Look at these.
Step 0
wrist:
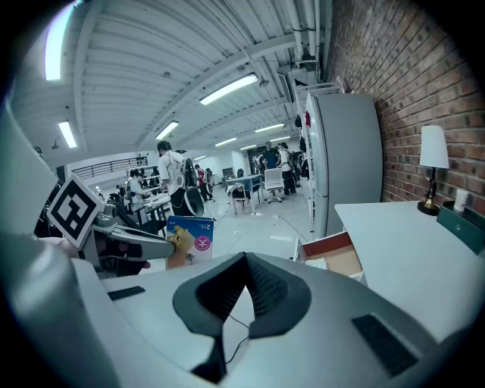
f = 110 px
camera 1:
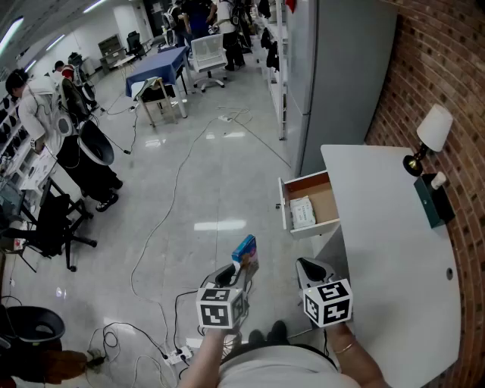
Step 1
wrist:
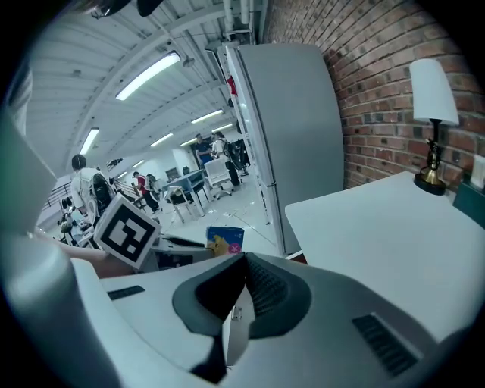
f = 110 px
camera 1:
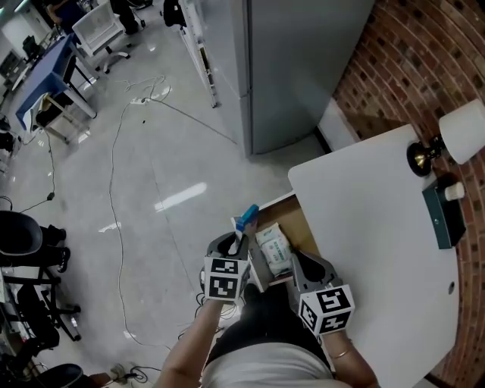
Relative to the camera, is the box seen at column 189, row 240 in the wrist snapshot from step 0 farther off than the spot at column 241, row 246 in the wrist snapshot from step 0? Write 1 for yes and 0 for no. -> 0
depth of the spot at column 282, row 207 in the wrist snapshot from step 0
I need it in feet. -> 15.5 feet.
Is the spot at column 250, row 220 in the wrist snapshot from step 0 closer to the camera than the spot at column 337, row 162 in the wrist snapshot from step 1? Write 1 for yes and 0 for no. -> 0
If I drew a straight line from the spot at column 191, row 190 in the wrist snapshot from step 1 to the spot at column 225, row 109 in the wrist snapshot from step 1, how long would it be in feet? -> 22.2 feet.
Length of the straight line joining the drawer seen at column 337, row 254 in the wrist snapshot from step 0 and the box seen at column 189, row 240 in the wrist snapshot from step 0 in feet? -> 4.5 feet.
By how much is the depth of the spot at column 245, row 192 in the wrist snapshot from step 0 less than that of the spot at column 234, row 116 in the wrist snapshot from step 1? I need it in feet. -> 8.9 feet.
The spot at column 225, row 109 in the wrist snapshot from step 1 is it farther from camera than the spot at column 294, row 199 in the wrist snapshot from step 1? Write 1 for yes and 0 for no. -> 1
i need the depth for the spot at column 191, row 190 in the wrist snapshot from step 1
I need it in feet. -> 12.0 feet.
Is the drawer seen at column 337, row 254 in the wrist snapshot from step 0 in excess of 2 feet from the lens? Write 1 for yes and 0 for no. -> 1
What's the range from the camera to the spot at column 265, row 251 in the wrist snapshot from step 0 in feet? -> 8.1 feet.
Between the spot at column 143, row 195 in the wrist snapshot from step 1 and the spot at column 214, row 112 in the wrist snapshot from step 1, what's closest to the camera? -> The spot at column 143, row 195 in the wrist snapshot from step 1.
